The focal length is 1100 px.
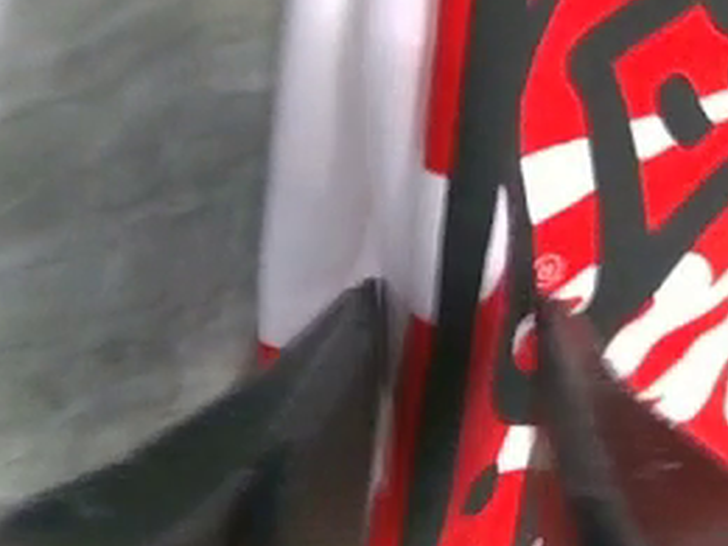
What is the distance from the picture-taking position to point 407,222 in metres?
0.15

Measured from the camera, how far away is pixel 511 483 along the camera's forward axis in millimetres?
170

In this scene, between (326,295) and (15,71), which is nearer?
(15,71)

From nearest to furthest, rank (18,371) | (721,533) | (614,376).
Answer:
(721,533) → (614,376) → (18,371)

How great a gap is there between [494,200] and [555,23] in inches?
0.99

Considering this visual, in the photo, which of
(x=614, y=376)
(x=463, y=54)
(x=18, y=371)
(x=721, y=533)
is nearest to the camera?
(x=721, y=533)

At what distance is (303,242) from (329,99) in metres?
0.02

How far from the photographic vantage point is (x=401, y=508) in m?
0.16

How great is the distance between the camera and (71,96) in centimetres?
14.6

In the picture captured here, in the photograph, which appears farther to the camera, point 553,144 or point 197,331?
point 197,331

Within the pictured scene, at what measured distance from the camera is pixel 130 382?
6.70 inches

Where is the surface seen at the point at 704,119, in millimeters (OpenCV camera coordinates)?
(53, -24, 164)

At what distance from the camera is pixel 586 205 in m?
0.16

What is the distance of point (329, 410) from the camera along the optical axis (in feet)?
0.34

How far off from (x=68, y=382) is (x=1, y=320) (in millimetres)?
15

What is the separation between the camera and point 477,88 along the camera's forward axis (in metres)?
0.14

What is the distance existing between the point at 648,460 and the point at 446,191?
0.06 meters

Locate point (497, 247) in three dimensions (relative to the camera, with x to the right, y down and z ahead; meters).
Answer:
(0.018, -0.004, 0.150)

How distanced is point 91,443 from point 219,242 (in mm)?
36

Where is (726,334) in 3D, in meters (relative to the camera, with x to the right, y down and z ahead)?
(0.064, 0.011, 0.189)

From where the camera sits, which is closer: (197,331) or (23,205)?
(23,205)

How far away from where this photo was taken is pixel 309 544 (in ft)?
0.31

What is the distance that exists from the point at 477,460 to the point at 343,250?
37 millimetres
